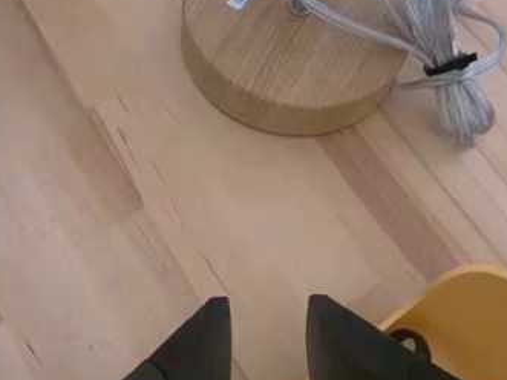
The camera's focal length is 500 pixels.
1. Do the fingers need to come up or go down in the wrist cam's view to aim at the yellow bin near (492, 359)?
down
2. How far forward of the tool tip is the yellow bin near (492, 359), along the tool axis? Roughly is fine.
about 10 cm
